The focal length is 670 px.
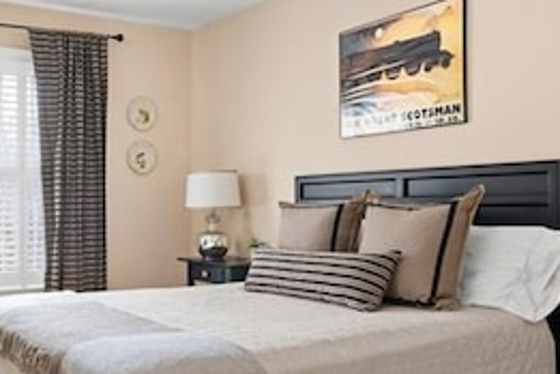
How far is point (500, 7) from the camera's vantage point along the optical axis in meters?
3.54

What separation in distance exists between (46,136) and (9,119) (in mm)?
297

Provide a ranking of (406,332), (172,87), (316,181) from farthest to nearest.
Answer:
(172,87), (316,181), (406,332)

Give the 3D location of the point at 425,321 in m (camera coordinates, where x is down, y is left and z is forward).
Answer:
(0.52, -0.53, 2.74)

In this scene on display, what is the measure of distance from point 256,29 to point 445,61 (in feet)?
5.44

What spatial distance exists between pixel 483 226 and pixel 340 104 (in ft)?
4.00

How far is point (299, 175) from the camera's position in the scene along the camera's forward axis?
4.56 meters

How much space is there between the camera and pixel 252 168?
16.3 feet

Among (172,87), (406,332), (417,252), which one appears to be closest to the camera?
(406,332)

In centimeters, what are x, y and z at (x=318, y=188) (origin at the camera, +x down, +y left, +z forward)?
(1, -21, 438)

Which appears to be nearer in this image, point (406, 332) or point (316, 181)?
point (406, 332)

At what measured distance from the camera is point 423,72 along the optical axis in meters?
3.84

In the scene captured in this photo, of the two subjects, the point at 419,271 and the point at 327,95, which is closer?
the point at 419,271

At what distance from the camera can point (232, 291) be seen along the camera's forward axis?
3.37 meters

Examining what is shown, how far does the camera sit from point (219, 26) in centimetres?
533

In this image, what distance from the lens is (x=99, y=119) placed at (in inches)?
191

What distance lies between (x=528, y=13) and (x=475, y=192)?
876 millimetres

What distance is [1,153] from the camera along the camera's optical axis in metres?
4.49

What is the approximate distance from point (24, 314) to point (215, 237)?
2.35m

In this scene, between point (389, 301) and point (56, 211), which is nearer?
point (389, 301)

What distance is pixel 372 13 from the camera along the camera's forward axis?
13.5 feet

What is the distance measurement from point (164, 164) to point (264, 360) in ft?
11.4

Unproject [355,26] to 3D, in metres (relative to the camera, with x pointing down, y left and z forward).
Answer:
(-0.94, -0.40, 4.21)
